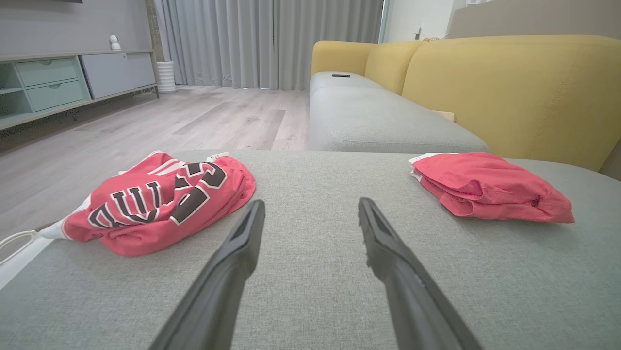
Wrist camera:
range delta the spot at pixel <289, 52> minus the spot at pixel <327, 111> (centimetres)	248.5
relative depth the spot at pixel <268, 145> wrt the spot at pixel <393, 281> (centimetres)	150.3
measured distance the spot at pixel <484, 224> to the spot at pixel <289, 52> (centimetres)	381.1
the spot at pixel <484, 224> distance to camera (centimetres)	30.4
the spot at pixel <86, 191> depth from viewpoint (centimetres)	99.0
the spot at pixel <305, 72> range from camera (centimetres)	363.0
